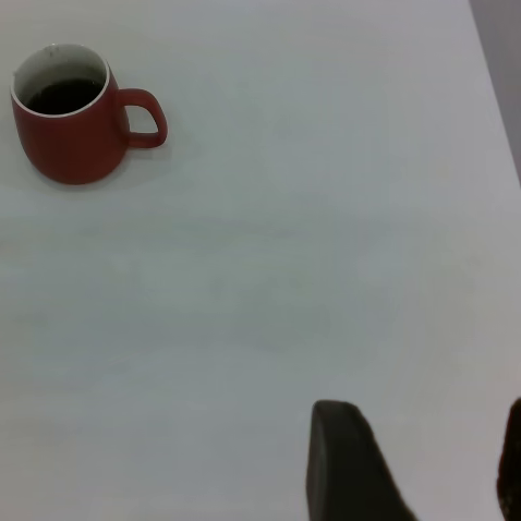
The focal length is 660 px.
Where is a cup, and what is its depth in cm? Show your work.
Location: (79, 145)
Edges: (46, 47), (115, 168)
Size in pixels = √((115 - 46)² + (168 - 47)²) = 139 px
Physical size ≈ 10.4 cm
Depth = focal length · physical size / size in pixels = 660 · 10.4 / 139 = 49.4 cm
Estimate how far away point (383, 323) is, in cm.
46.0
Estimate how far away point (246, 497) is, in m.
0.406
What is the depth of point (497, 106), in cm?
55.3
